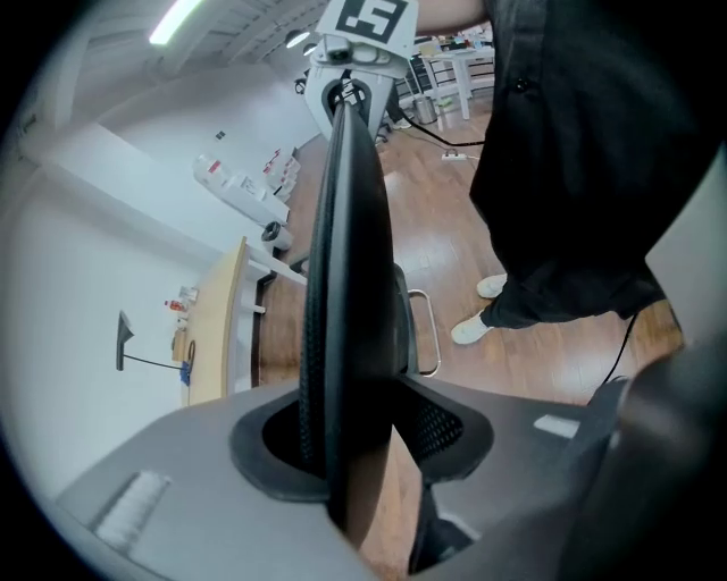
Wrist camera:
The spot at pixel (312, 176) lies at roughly two hundred thirty-three centimetres from the camera.
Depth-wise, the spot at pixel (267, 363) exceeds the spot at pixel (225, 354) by ninety-eight centimetres.
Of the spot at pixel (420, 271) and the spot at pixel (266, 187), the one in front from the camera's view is the spot at pixel (420, 271).
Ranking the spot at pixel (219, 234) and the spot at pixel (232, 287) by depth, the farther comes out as the spot at pixel (219, 234).
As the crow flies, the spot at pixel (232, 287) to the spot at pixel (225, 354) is twenty-nine centimetres.
